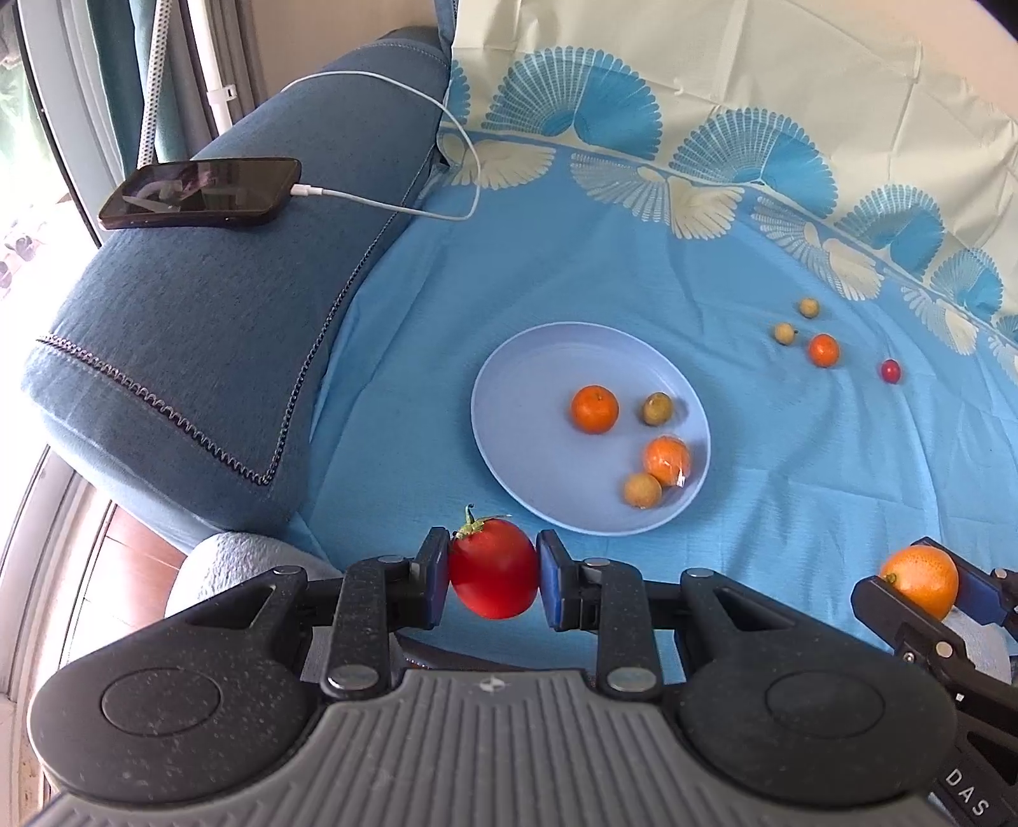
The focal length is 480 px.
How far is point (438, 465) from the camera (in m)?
0.355
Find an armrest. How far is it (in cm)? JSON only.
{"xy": [175, 377], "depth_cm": 22.2}
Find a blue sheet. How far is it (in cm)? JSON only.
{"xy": [835, 466], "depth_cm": 38.1}
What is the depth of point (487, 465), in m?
0.356
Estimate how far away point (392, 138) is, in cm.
42.6
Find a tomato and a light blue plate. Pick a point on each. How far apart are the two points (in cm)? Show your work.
Tomato: at (493, 561), depth ≈ 13.3 cm
Light blue plate: at (567, 475), depth ≈ 35.3 cm
Gap in the image plane ≈ 5.4 cm
Depth gap = 35.3 - 13.3 = 22.0 cm
Total distance = sqrt(gap in the image plane^2 + depth gap^2) = sqrt(5.4^2 + 22.0^2) = 22.7 cm
